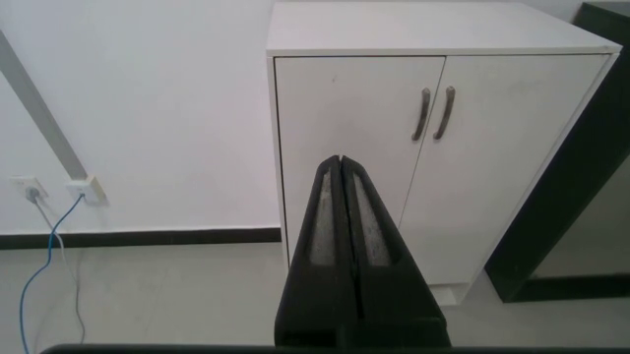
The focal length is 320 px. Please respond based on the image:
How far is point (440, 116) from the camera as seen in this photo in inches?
17.55

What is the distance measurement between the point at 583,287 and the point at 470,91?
787 mm

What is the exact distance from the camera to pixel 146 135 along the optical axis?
2.342ft

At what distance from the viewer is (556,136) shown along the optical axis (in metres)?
0.482

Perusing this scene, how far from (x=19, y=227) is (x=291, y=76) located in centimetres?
98.7

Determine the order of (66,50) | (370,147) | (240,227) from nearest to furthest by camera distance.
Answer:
1. (370,147)
2. (66,50)
3. (240,227)

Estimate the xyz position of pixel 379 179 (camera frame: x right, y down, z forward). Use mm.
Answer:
(104, -3, 514)

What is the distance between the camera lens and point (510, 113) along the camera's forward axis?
450mm

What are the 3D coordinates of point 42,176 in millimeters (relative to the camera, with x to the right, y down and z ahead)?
(-662, -11, 781)

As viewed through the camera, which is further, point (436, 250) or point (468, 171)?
point (436, 250)

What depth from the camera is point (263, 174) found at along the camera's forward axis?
81.2cm

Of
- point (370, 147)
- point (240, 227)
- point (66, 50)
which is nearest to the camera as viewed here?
point (370, 147)

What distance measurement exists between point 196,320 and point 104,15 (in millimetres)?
693

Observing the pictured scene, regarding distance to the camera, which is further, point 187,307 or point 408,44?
point 187,307

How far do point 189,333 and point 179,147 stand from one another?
0.455m

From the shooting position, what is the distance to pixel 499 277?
2.758 feet

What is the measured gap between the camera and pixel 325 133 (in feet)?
1.455

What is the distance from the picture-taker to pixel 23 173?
77.2 centimetres

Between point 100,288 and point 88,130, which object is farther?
point 100,288

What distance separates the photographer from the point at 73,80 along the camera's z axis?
62.3cm

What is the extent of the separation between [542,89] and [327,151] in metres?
0.300

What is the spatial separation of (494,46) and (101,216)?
3.195 ft

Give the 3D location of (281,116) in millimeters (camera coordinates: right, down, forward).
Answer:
(-43, -83, 417)
